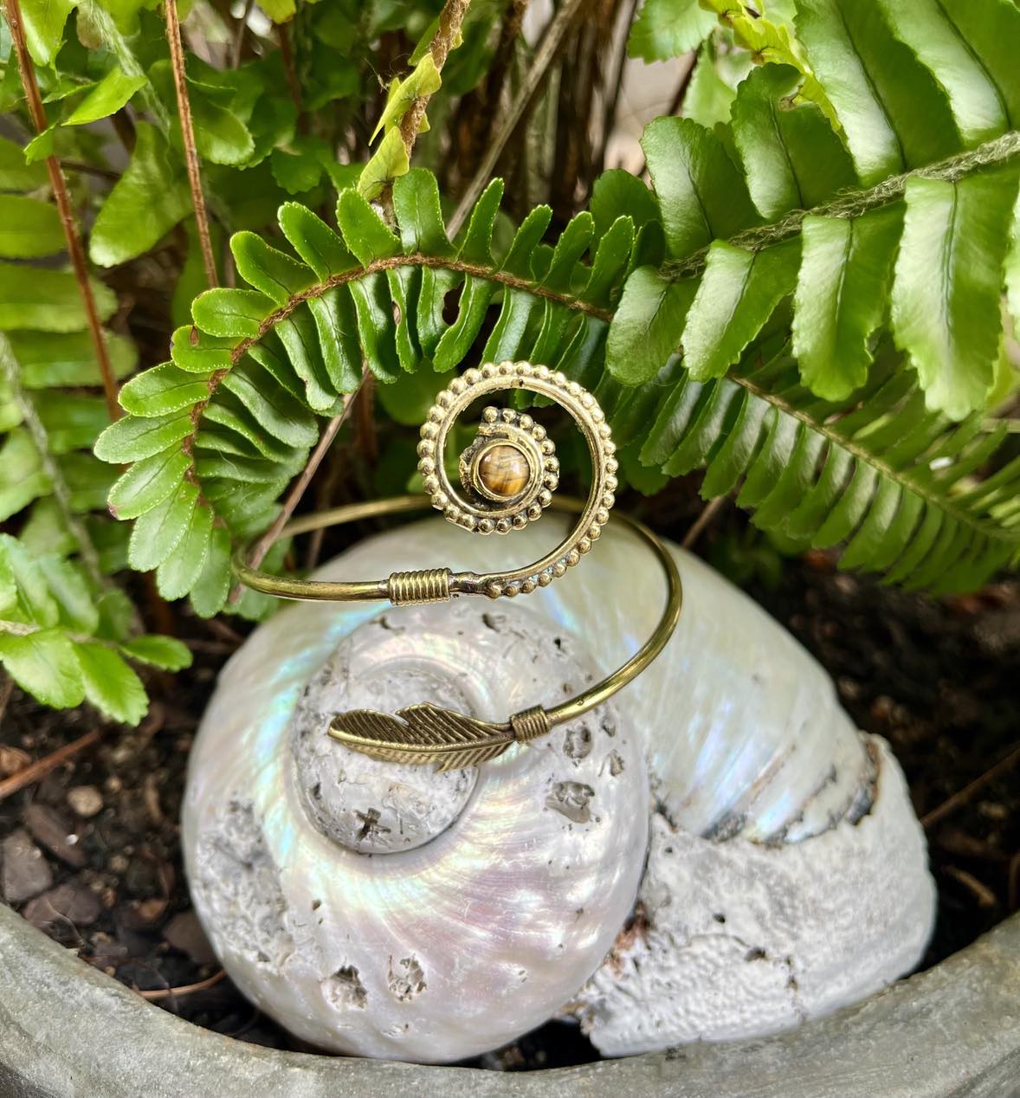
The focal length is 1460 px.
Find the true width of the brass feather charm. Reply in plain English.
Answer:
Close to 0.9 centimetres.
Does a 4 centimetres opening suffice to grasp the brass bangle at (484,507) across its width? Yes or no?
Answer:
No.
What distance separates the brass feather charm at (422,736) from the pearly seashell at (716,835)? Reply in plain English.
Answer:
Looks like 5.8 centimetres.
